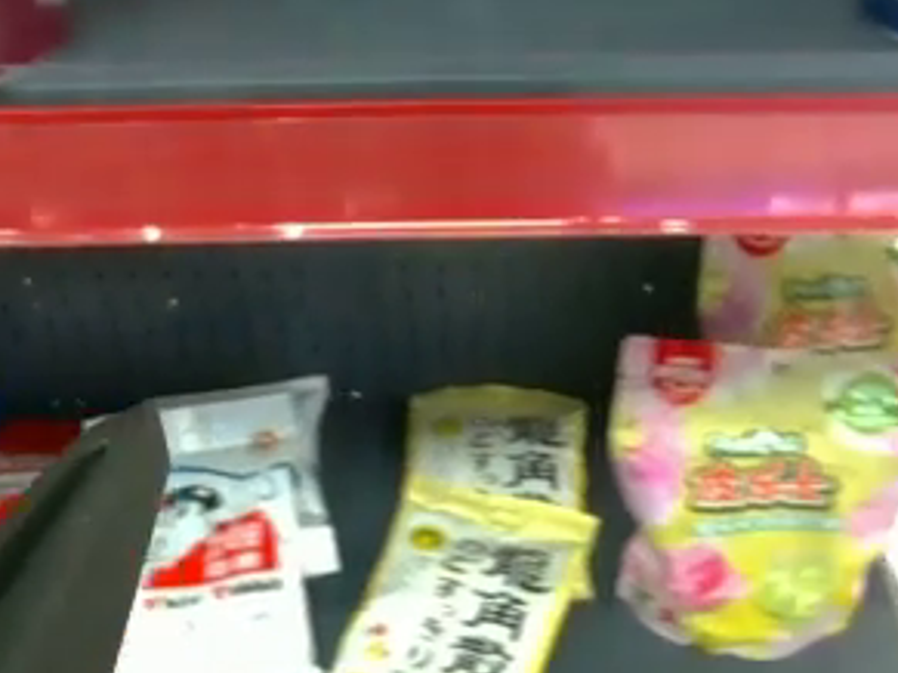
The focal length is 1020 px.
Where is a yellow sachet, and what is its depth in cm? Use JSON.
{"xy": [476, 588], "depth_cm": 65.6}
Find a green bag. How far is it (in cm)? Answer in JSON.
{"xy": [769, 492], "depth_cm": 57.5}
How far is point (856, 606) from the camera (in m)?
0.672
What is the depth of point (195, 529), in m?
0.666
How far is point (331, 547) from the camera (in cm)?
67.7
